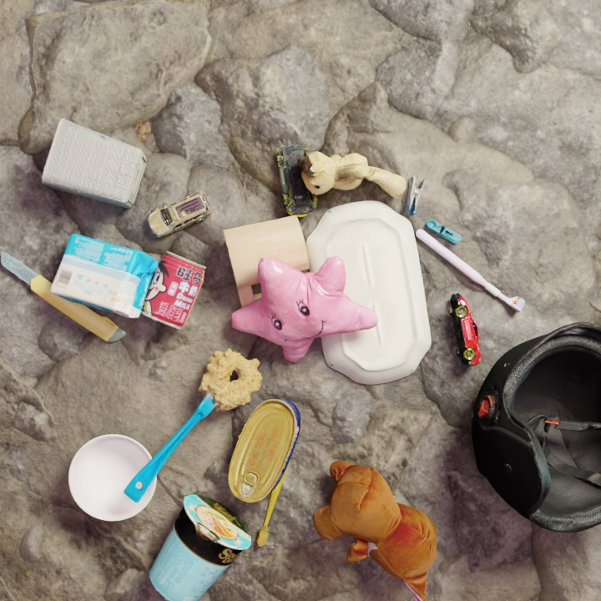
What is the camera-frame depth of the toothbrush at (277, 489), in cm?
110.2
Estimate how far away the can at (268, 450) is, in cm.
107.6
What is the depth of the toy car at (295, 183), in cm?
108.5
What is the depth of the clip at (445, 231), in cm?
110.3
